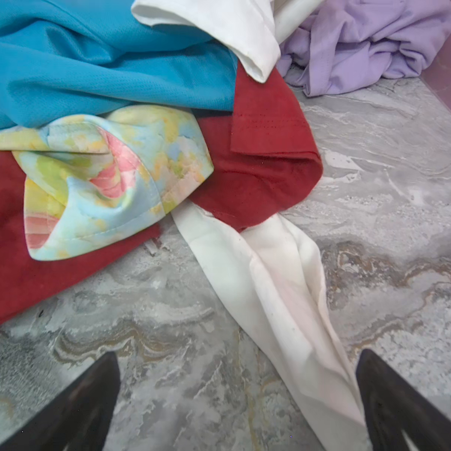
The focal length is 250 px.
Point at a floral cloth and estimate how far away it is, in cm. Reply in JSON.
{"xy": [134, 186], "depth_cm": 13.6}
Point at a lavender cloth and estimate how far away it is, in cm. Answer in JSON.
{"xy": [360, 41], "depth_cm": 28.1}
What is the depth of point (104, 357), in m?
0.090
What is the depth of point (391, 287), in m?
0.174
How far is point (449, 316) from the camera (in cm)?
16.3
